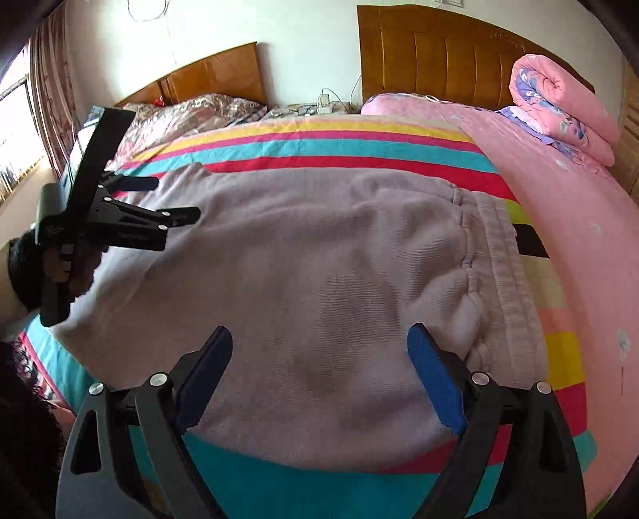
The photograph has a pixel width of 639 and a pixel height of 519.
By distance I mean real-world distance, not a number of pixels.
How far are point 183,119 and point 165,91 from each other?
0.656m

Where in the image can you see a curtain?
(48, 88)

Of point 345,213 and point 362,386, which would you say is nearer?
point 362,386

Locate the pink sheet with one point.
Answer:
(559, 208)

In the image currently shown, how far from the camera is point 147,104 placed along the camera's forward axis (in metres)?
1.219

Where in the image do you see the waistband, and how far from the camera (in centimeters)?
(499,260), 14.0 centimeters

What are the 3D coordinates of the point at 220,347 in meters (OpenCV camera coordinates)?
(-0.044, 0.036, 0.095)

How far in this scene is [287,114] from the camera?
1.171m

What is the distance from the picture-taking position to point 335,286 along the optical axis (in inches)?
6.10

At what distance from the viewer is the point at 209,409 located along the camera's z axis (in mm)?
114

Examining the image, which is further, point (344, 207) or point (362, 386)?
point (344, 207)

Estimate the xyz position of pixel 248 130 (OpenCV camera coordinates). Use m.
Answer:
(-0.146, -0.266, 0.425)

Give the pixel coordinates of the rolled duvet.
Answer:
[559,104]

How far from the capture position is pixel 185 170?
288 mm

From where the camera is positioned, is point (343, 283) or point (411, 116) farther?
point (411, 116)

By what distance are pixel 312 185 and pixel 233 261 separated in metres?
0.108

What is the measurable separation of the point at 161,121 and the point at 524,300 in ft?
5.860

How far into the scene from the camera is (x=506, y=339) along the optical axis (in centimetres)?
11.0

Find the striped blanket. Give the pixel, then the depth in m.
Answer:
[340,144], 0.326 m

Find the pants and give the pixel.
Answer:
[300,260]

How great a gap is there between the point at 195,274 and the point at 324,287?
10.2 cm

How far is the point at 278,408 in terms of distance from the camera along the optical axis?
0.111 m

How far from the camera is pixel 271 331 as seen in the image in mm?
142
